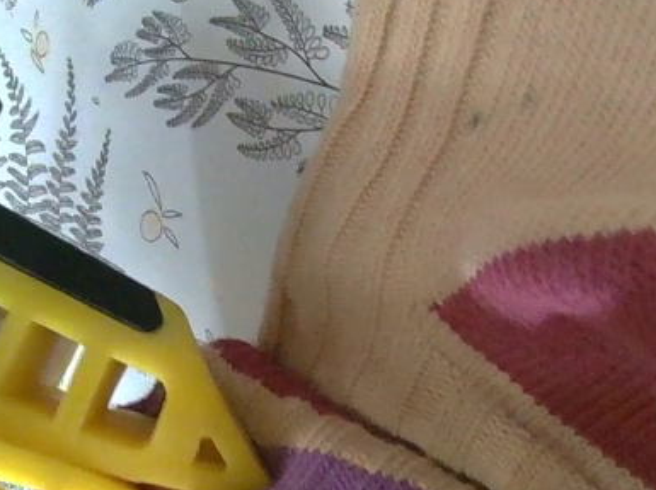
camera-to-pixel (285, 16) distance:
13.9 centimeters
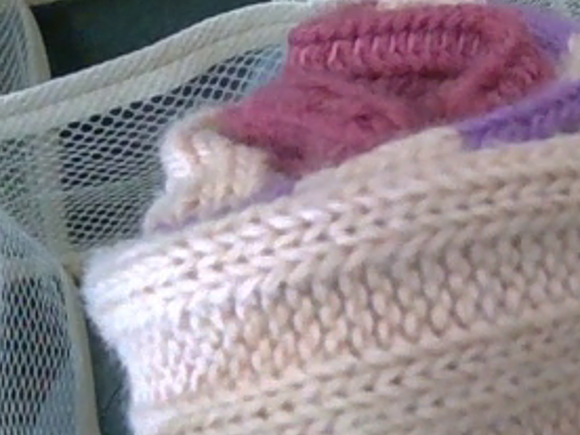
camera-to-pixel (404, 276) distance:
4.7 centimeters
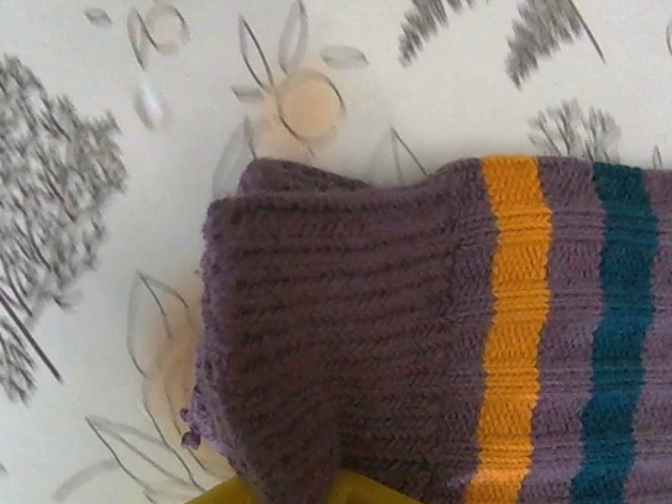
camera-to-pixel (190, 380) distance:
9.0 centimeters
